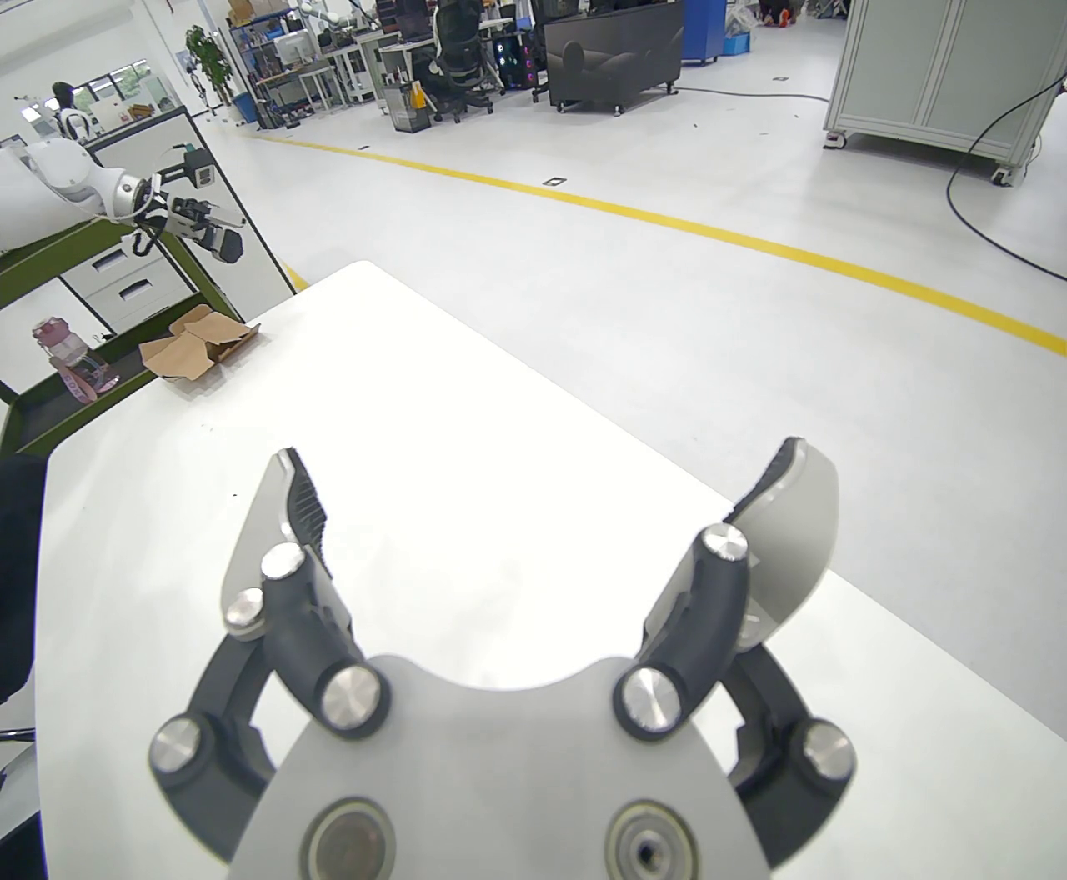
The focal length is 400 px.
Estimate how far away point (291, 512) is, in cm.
9.3
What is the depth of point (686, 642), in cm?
6.1
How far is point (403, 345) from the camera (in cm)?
52.9
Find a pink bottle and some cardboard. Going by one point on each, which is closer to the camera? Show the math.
Pink bottle: at (94, 377), depth ≈ 83.2 cm
Cardboard: at (205, 337), depth ≈ 58.5 cm
Compare the depths: 58.5 < 83.2
Closer: cardboard
